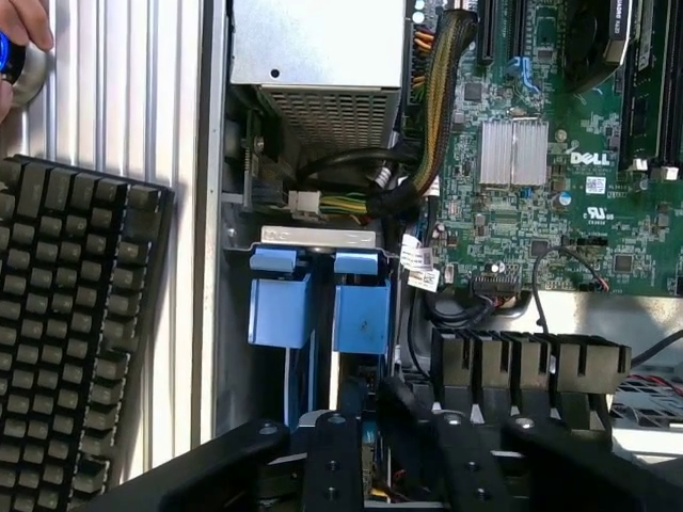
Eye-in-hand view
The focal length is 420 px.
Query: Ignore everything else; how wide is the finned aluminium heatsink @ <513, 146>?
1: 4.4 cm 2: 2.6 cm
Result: 1
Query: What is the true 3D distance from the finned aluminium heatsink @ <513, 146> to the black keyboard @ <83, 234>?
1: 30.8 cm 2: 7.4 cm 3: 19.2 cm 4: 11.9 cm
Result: 1
